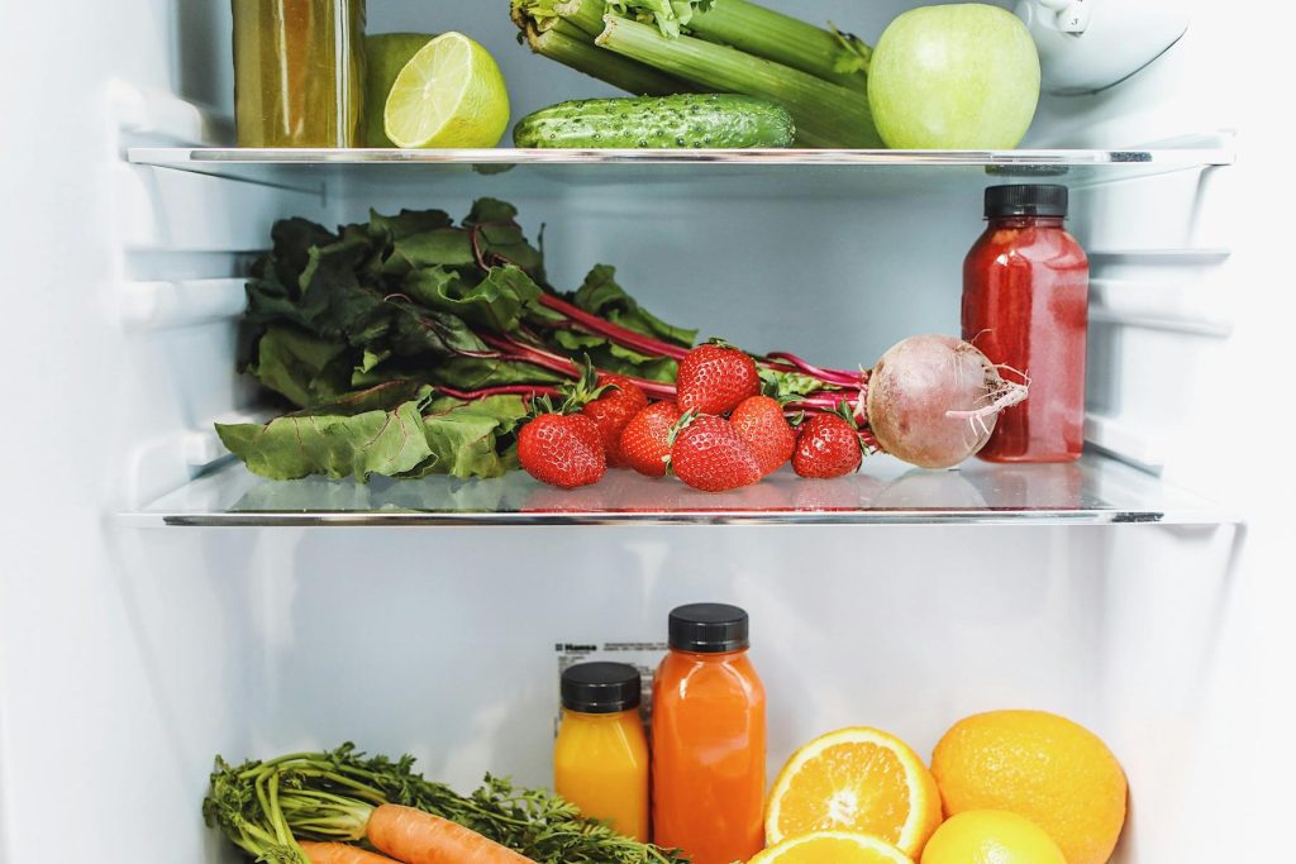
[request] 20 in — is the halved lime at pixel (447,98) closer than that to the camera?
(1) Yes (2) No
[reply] (2) No
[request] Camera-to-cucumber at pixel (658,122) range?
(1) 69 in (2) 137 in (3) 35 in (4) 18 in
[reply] (3) 35 in
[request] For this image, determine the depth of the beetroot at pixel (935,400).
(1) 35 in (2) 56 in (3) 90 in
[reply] (1) 35 in
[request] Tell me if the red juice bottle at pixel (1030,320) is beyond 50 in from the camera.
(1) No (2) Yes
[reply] (1) No
